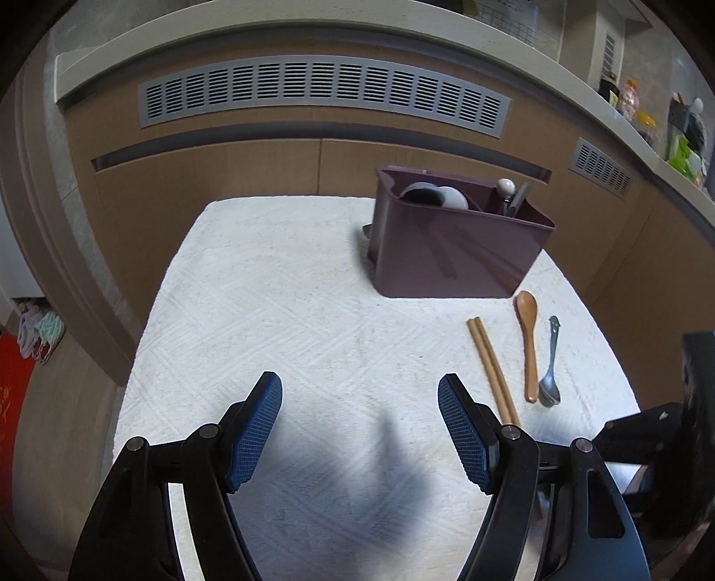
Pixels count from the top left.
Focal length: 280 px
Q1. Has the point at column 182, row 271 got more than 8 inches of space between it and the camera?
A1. yep

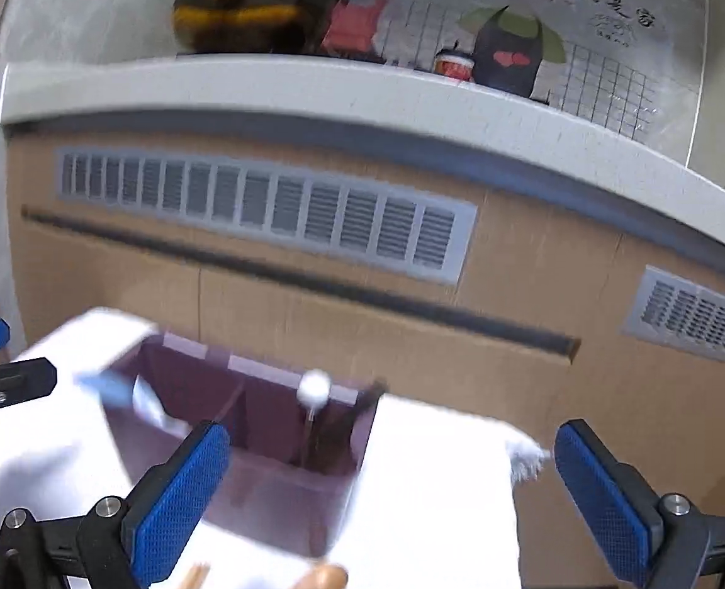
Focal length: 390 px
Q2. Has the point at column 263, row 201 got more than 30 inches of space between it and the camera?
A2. nope

